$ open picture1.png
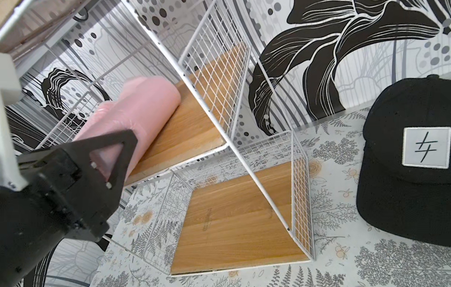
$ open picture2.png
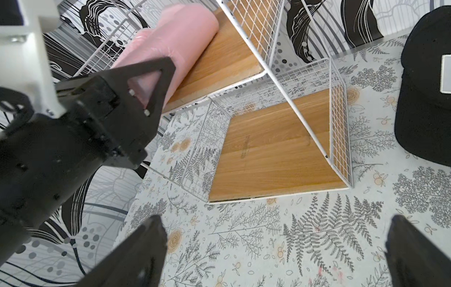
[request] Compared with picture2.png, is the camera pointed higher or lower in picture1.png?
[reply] higher
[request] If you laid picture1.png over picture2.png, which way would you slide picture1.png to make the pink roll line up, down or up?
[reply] up
